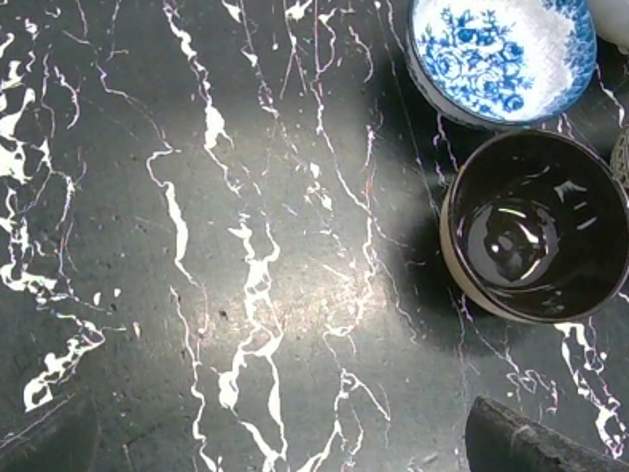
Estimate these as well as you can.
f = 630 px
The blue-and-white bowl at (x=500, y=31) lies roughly 0.363 metres from the fingertips.
